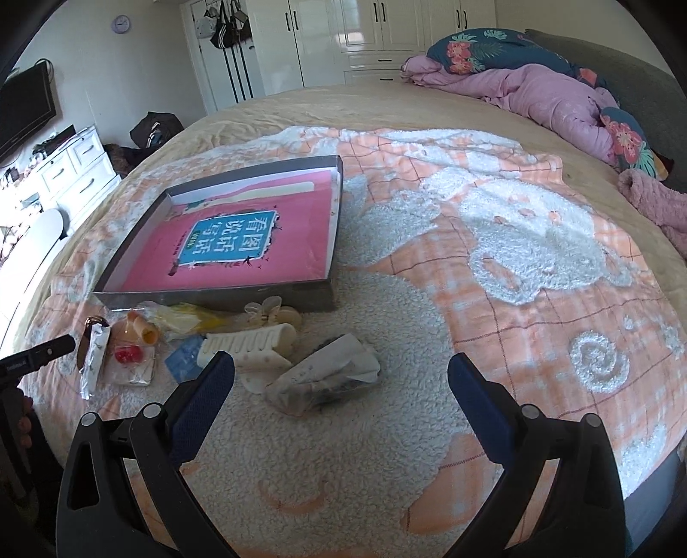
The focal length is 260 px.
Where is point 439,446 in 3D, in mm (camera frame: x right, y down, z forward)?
(59, 97, 127)

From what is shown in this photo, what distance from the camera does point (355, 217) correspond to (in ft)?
0.950

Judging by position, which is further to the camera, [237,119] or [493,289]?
[237,119]

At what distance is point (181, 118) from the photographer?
2101 millimetres

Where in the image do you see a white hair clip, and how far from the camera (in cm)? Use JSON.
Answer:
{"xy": [249, 348], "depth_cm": 15.8}

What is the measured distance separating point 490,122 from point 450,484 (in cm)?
85.9

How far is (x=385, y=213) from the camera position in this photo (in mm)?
284

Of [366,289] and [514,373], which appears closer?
[514,373]

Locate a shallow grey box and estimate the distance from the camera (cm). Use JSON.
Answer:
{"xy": [214, 295], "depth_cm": 20.2}

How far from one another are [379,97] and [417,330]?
1.031 meters

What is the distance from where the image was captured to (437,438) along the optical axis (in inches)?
5.14

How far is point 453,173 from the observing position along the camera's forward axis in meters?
0.315

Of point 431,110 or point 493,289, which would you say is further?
point 431,110

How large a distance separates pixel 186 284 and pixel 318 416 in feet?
0.661

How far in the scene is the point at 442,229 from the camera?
0.258 metres

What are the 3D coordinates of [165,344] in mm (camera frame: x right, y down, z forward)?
(-164, 58, 201)

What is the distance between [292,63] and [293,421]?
275.5 cm

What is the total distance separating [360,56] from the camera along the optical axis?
1.768 meters

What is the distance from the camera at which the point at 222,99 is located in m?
2.486

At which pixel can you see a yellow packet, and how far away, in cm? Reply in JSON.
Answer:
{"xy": [188, 317], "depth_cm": 16.5}
